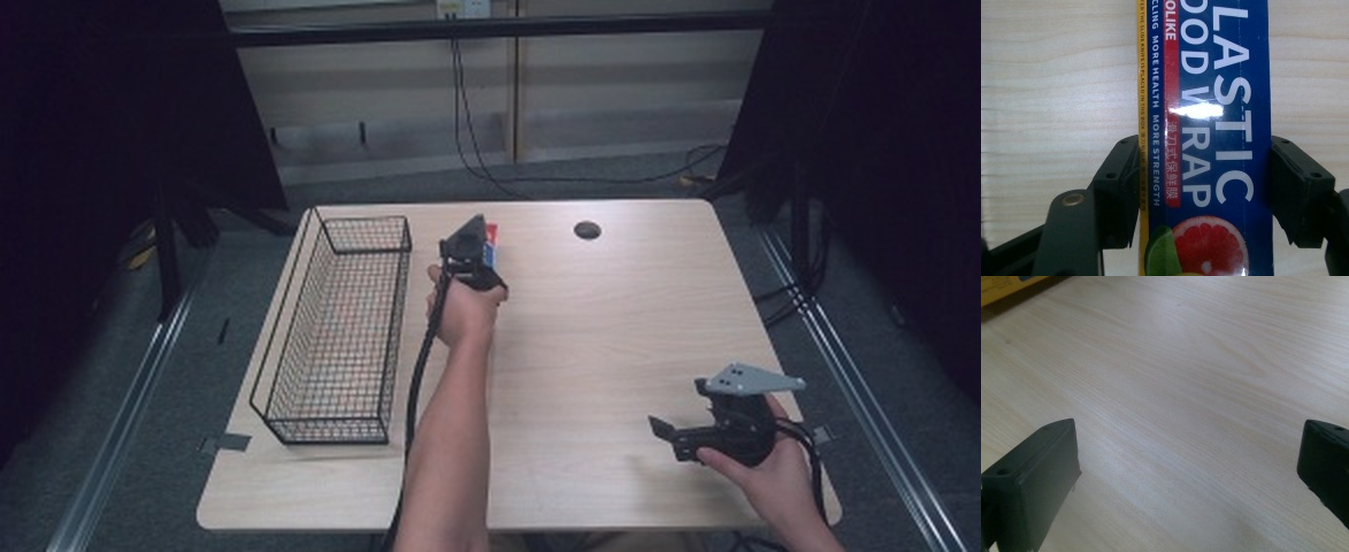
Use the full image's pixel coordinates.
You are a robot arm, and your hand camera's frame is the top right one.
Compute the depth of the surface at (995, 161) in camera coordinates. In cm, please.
14.9 centimetres
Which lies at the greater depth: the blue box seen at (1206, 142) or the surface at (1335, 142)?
The surface at (1335, 142)
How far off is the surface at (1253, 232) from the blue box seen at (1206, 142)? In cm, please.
3.3 centimetres
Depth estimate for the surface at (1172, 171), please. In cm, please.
7.9 centimetres
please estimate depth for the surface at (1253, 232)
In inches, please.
3.1 inches
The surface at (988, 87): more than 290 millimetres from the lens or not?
No
